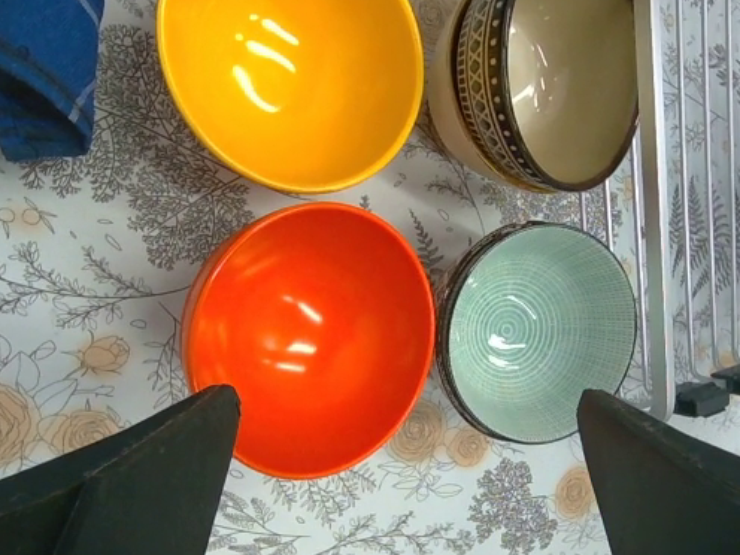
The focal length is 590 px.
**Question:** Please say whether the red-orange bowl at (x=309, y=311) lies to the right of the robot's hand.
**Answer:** no

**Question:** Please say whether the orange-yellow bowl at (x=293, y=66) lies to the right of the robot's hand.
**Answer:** no

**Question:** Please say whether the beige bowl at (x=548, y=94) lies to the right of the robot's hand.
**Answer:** yes

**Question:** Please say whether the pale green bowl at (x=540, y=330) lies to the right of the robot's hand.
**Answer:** yes

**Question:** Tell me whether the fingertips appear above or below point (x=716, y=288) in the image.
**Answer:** below

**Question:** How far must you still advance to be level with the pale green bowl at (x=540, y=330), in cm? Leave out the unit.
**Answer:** 12.5

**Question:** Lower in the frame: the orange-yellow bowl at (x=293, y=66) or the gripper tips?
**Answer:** the gripper tips

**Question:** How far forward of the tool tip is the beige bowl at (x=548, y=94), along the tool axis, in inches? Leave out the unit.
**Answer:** 8.5

